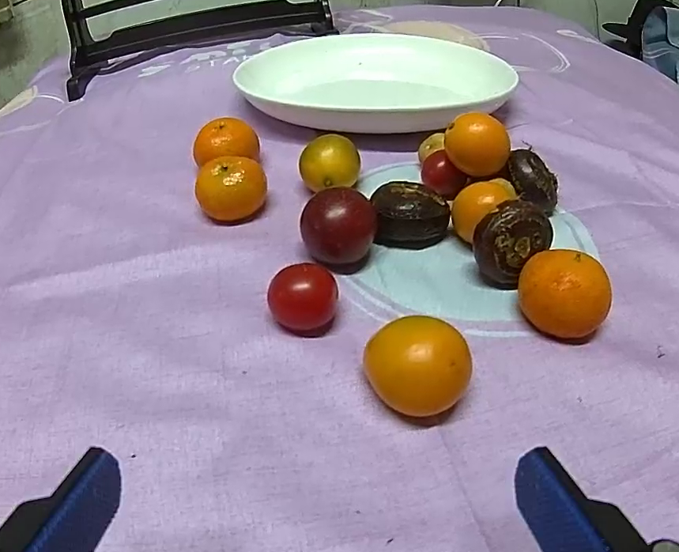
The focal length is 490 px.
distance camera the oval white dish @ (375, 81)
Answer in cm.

It's about 46.0 cm away.

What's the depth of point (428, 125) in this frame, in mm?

I'd estimate 336 mm.

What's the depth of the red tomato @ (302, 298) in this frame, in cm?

About 20.3 cm.

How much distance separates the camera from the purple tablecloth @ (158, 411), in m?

I'd say 0.182 m.

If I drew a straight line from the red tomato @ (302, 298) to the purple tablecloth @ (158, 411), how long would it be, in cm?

Looks like 7.6 cm.

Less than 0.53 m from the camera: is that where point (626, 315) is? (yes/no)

yes

